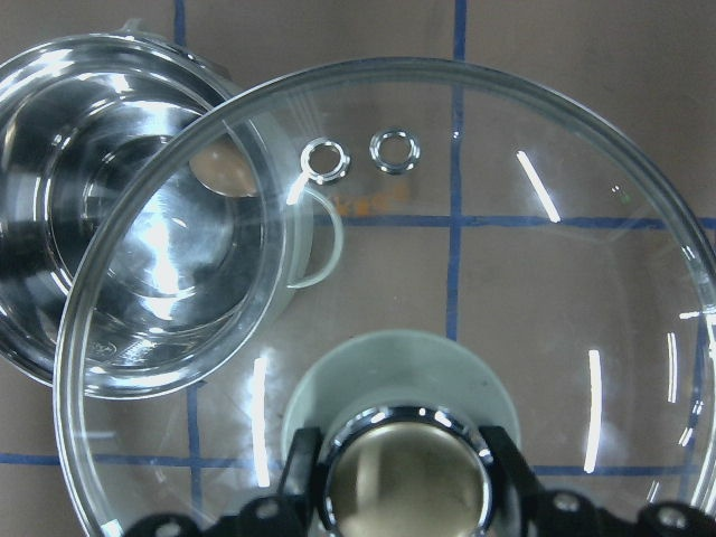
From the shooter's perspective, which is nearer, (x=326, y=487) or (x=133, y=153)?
(x=326, y=487)

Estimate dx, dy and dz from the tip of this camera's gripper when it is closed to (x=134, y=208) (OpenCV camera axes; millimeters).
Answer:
(-93, -80, 24)

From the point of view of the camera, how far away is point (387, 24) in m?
0.445

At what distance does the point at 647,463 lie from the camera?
492mm

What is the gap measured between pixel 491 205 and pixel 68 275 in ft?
1.204

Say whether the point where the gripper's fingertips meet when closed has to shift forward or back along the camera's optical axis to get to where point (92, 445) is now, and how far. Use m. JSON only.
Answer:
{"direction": "forward", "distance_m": 0.032}

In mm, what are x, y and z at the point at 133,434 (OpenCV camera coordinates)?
(-215, 158, 481)

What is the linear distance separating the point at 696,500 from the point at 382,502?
5.52 inches

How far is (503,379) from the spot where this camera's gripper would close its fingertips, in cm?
34.8

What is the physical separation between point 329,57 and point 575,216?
259 millimetres

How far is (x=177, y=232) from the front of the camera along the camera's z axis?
0.408 metres

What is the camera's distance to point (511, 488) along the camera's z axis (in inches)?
4.79

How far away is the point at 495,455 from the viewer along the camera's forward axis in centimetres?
13.7

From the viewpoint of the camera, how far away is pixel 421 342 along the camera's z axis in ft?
0.518

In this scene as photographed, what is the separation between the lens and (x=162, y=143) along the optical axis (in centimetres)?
42.2

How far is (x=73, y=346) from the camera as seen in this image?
18.7 cm

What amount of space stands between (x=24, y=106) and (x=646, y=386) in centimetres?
56.0

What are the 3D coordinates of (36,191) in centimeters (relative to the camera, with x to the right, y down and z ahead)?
(-26.2, -5.8, 41.0)

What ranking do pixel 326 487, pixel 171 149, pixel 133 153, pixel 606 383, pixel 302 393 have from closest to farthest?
1. pixel 326 487
2. pixel 302 393
3. pixel 171 149
4. pixel 133 153
5. pixel 606 383

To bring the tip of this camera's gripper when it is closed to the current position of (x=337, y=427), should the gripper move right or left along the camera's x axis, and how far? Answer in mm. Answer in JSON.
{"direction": "left", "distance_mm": 18}

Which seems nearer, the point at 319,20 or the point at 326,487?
the point at 326,487

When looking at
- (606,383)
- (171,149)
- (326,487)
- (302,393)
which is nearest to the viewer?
(326,487)

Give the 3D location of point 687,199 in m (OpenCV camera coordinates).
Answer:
(0.286, -0.058, 0.457)

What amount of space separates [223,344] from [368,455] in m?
0.256

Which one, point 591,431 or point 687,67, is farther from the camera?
point 591,431

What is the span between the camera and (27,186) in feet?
1.313
